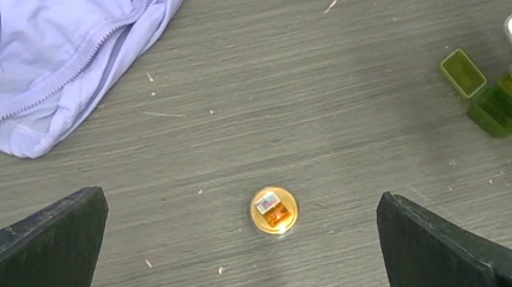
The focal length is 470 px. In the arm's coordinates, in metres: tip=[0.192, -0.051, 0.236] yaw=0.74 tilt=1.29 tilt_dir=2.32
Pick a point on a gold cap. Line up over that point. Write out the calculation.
Gold cap: at (274, 209)
Going straight down, the gripper lands at: (250, 283)
Error right in the image: about 0.018 m
Error up in the image: about 0.054 m
Image right, in the arm's axes = (cos(yaw), sin(yaw)) = (cos(0.74), sin(0.74)) = (0.738, 0.674)
Image up, in the arm's axes = (-sin(yaw), cos(yaw)) = (-0.674, 0.738)
Move = error right * image right + error up * image up = 0.018 * (0.738, 0.674) + 0.054 * (-0.674, 0.738) = (-0.023, 0.052) m
Target = tip + move = (0.192, -0.051) + (-0.023, 0.052) = (0.169, 0.001) m
Length of the move = sqrt((-0.023)^2 + 0.052^2) = 0.057 m
Lined up already (within 0.02 m)? 0.057 >= 0.02, so no
